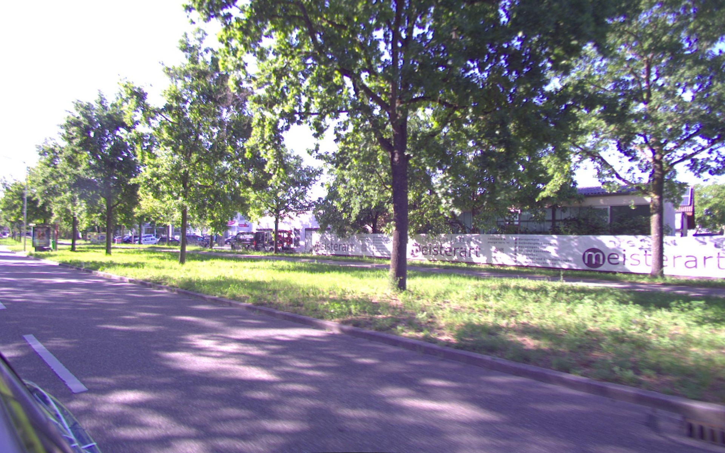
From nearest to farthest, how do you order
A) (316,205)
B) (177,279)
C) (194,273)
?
(177,279)
(194,273)
(316,205)

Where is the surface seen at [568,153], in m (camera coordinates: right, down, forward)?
(4.60, -1.52, 8.19)

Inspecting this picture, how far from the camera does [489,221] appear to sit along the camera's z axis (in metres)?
19.8

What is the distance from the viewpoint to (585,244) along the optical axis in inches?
689

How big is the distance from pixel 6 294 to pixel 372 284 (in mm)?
9286

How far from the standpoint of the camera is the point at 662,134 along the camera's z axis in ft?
36.5

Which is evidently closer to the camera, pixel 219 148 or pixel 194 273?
pixel 194 273

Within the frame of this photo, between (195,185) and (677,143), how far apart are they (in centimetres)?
1820

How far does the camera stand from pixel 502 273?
13.8 m

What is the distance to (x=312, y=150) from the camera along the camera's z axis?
459 inches

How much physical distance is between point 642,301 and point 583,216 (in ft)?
51.8

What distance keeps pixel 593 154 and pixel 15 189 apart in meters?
54.4

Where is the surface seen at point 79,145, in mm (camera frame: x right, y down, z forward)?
(-16701, -4661, 22709)

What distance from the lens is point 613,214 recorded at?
21.1 meters

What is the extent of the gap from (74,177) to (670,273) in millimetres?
29606

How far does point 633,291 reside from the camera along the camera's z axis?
30.5 feet

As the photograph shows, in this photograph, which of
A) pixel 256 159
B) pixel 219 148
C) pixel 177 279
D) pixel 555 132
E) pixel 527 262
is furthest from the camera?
pixel 527 262

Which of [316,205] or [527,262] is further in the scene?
[316,205]

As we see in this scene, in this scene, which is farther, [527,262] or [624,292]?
[527,262]

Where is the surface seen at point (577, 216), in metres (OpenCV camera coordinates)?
(12.92, -0.49, 22.09)

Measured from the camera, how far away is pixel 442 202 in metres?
8.40

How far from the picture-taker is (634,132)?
505 inches

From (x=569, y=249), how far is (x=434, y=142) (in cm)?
1284
